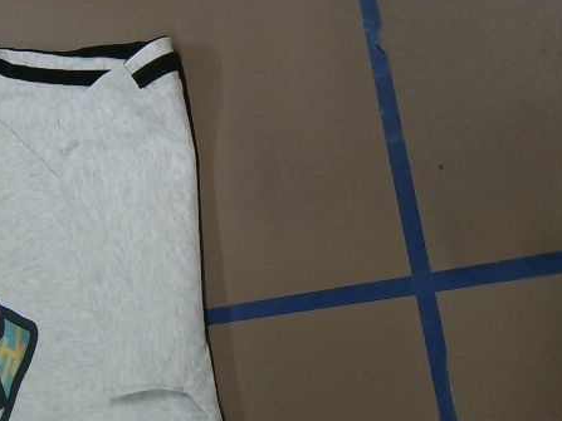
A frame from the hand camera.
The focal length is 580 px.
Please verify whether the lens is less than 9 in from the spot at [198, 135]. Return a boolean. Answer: false
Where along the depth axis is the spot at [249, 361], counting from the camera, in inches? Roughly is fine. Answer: 14 in
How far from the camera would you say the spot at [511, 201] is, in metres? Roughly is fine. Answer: 0.29 m
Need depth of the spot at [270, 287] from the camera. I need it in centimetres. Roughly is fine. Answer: 34 cm
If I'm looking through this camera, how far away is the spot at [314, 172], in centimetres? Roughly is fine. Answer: 33 cm
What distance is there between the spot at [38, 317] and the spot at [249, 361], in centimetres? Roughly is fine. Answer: 18 cm
